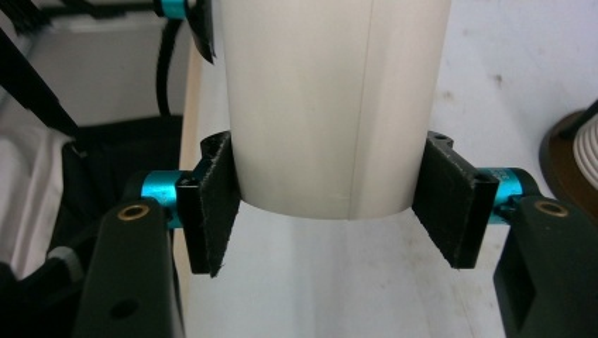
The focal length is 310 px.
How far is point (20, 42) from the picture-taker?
1357 mm

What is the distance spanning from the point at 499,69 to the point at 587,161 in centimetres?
10.7

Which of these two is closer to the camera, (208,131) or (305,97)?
(305,97)

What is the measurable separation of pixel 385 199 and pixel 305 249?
12.1 cm

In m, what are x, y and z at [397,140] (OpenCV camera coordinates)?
(0.026, -0.008, 0.083)

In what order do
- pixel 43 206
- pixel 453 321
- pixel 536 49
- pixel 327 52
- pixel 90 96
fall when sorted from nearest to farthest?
1. pixel 327 52
2. pixel 453 321
3. pixel 536 49
4. pixel 43 206
5. pixel 90 96

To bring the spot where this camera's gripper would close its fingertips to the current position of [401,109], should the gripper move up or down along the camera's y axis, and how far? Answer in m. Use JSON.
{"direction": "up", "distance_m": 0.022}

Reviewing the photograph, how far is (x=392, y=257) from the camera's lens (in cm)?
19.5

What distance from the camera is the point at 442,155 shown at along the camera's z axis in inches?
3.42

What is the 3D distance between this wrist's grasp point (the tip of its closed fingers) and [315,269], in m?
0.10

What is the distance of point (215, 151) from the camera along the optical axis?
0.303 ft

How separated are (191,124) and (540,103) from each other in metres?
0.29

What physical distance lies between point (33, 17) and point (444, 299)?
192.2 centimetres

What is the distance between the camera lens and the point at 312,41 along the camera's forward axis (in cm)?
7.1

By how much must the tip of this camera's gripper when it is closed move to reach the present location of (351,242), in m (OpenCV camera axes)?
(0.026, 0.042, 0.088)

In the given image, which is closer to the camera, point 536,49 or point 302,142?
point 302,142

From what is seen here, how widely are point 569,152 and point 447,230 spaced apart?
0.20 metres

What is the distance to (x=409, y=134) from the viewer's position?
8.4 centimetres

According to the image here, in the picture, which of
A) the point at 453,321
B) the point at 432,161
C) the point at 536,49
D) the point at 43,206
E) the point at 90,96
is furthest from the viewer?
the point at 90,96

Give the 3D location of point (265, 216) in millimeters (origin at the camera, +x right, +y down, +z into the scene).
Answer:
(-23, 33, 211)

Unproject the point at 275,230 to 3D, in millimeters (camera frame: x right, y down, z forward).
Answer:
(-15, 41, 206)

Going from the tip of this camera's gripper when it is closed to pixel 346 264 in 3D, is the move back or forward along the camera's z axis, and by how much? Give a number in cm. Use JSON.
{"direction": "forward", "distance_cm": 8.1}

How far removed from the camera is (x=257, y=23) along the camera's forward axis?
2.86 inches

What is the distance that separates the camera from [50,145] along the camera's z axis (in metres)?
0.37

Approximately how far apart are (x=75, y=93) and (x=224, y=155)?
4.880 ft

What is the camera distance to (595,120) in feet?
0.64

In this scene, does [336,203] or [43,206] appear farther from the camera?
[43,206]
